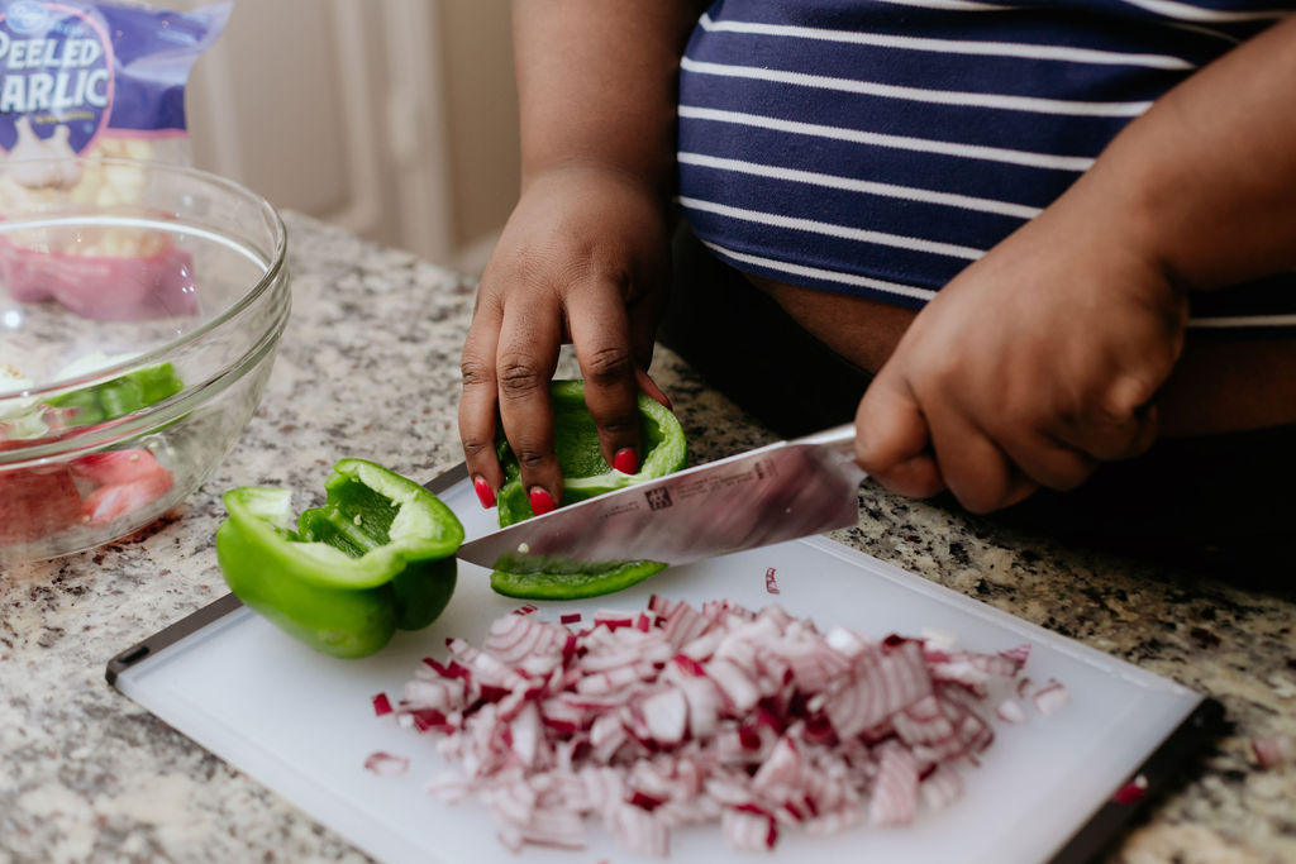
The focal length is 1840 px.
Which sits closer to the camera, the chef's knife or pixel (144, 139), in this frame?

The chef's knife.

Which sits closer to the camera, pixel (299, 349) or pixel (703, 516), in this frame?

Pixel (703, 516).

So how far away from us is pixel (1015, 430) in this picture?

0.733 m.

